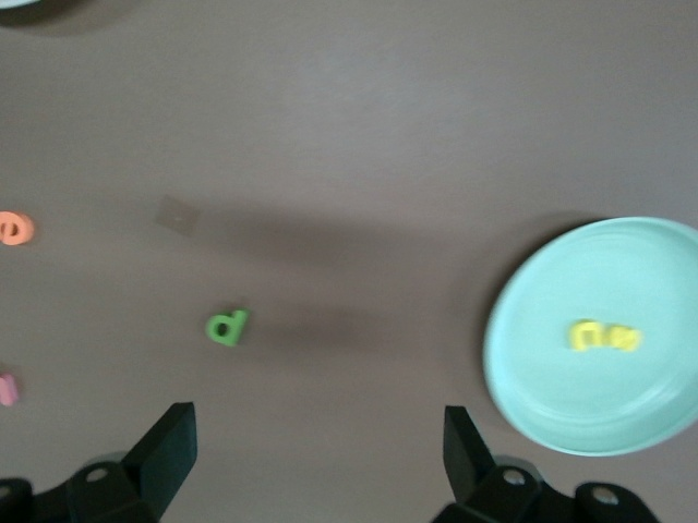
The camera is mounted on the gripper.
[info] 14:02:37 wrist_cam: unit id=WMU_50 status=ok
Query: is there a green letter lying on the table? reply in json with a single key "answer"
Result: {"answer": "yes"}
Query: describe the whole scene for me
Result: a gripper with two dark fingers is hovering over a plain grey surface. there's a light turquoise plate on the right with yellow letter-shaped pieces on it, and a green letter sits out on the open surface. an orange piece and a pink piece are at the left edge, and a bit of something pale pokes in at the top left corner.
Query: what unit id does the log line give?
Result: the unit id in the log is WMU_50.
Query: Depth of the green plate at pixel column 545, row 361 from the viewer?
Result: roughly 34.6 cm
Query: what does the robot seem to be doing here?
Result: it seems to be gathering small toy letters and putting them on a plate.
